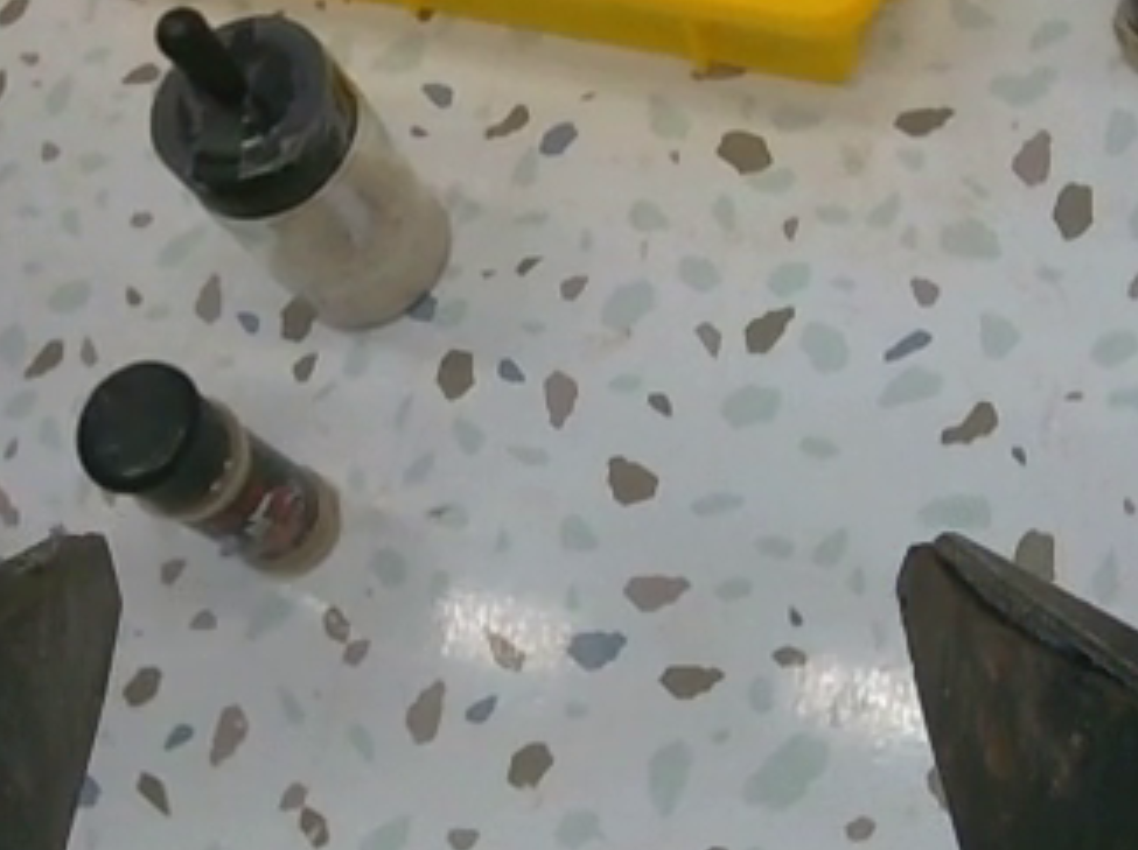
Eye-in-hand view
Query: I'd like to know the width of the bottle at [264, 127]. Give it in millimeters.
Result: 58 millimeters or so.
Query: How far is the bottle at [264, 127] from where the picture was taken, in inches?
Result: Around 16.5 inches.
